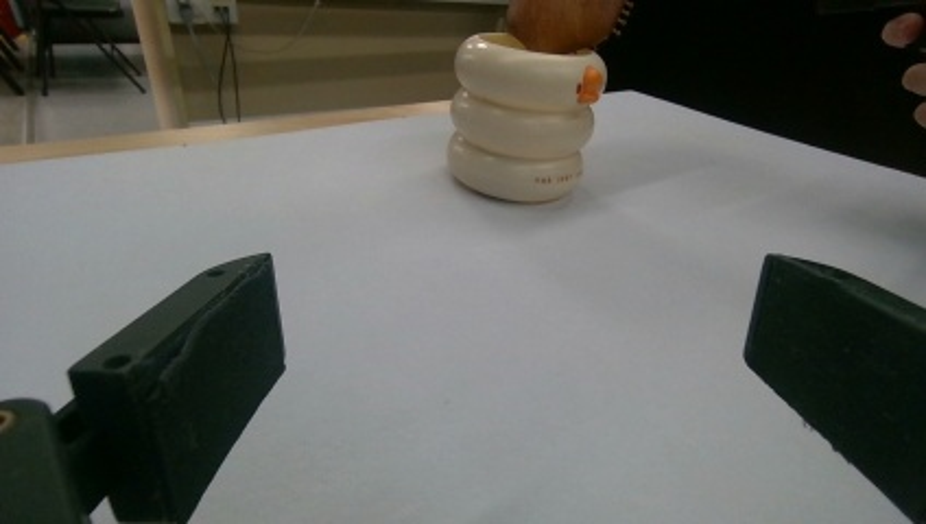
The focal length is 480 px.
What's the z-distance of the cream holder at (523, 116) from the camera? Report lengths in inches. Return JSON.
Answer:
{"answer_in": 12.0}
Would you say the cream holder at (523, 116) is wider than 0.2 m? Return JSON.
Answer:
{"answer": false}
